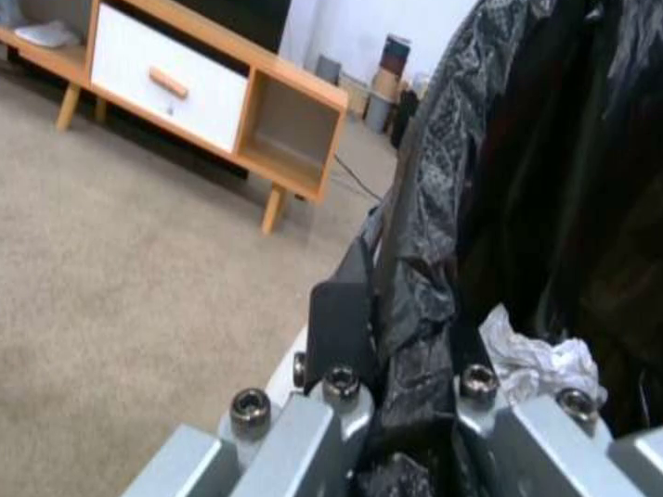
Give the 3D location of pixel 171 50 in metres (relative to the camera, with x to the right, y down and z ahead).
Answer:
(-0.481, -0.447, 1.382)

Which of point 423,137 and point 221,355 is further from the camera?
point 221,355

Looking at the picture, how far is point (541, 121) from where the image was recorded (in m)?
0.170

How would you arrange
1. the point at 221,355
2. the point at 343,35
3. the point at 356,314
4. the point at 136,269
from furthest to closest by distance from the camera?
1. the point at 343,35
2. the point at 136,269
3. the point at 221,355
4. the point at 356,314

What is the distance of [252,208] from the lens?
1.610 meters

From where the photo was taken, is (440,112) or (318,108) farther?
(318,108)

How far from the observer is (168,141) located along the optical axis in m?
1.764

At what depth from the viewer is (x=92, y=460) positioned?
0.674m

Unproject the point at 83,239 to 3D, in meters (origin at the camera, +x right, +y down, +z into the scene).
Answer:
(-0.591, -0.016, 1.081)

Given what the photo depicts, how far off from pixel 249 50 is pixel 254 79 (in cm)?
11.9

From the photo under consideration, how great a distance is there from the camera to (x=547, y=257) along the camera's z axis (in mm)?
204

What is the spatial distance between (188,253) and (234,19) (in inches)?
29.95

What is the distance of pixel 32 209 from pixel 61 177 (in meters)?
0.182

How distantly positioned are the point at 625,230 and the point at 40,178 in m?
1.361

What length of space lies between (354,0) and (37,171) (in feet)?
11.774

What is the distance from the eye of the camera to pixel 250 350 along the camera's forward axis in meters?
1.016

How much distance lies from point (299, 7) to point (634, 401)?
409.7 cm

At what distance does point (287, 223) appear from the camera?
1.643m

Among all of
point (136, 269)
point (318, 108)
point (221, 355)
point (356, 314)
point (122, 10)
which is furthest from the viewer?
point (318, 108)

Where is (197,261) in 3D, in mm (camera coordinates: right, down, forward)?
(-358, 25, 1216)

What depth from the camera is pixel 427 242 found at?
10.5 centimetres

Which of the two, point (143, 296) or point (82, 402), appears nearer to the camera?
point (82, 402)

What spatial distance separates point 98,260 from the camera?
1.044 metres
